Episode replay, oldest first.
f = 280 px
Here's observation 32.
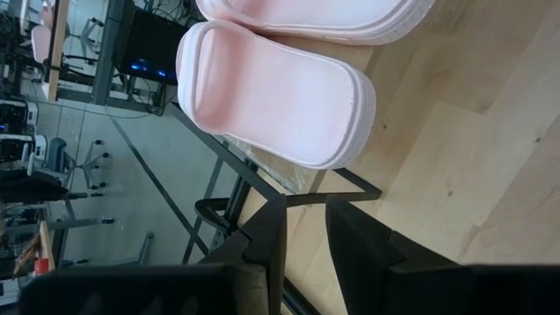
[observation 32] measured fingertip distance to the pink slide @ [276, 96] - 0.13 m
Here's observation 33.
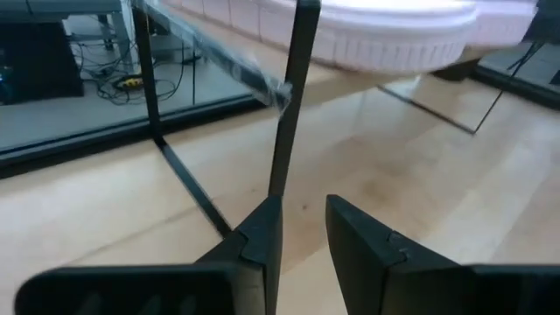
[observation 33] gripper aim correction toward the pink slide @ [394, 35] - 0.04 m right, 0.06 m up
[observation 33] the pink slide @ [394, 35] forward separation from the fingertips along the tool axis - 0.03 m
